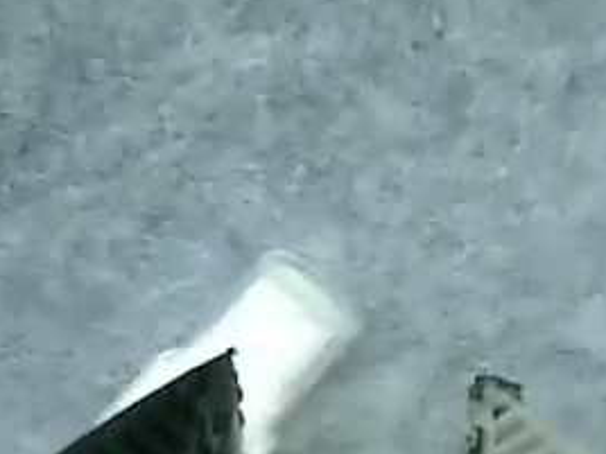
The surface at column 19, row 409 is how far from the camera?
171 millimeters
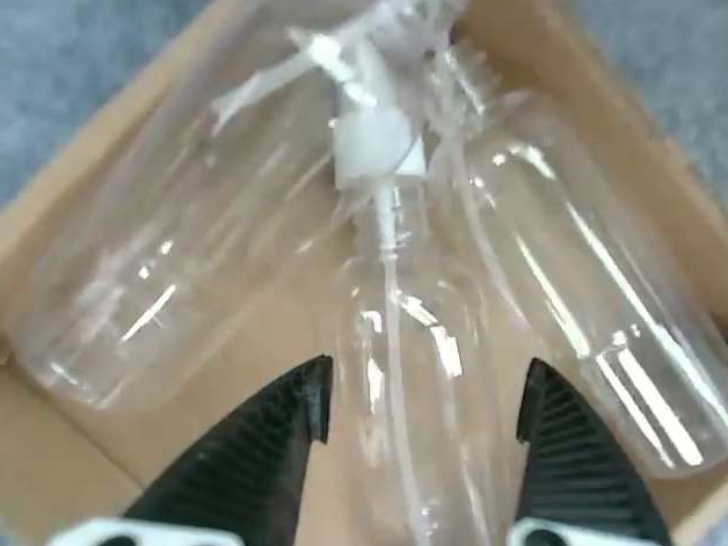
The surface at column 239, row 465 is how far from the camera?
89 millimeters
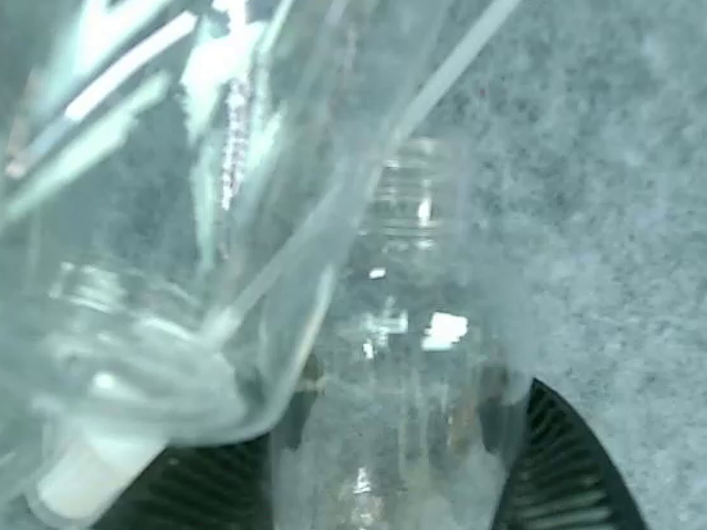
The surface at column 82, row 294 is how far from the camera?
120 millimeters
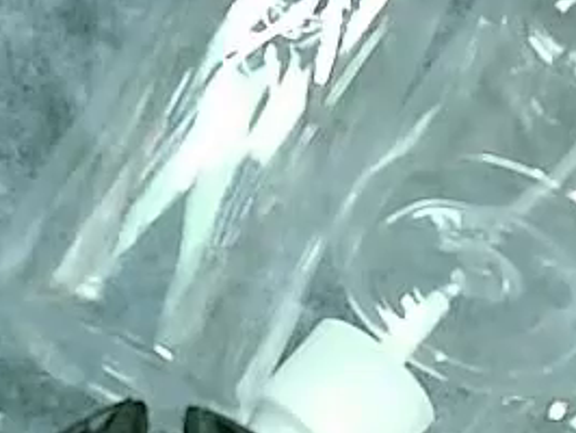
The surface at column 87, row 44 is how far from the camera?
158 millimeters
